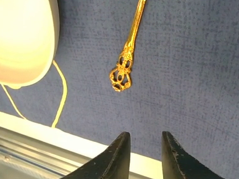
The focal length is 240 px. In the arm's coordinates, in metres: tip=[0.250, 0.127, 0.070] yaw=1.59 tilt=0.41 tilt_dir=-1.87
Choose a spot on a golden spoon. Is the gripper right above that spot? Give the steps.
Golden spoon: pixel (138, 13)
Spot straight below the gripper: (173, 83)
Gap right in the image ≈ -0.028 m
Gap up in the image ≈ 0.052 m
Image right, in the arm's axes = (cos(yaw), sin(yaw)) = (cos(1.59), sin(1.59)) = (-0.019, 1.000)
Image up, in the arm's axes = (-sin(yaw), cos(yaw)) = (-1.000, -0.019)
Move = gap right × image right + gap up × image up = -0.028 × (-0.019, 1.000) + 0.052 × (-1.000, -0.019) = (-0.051, -0.029) m
Target = tip + move = (0.250, 0.127) + (-0.051, -0.029) = (0.199, 0.098) m
Distance to move = √((-0.051)² + (-0.029)²) = 0.059 m
Lined up (within 0.02 m)? 0.059 ≥ 0.02, so no
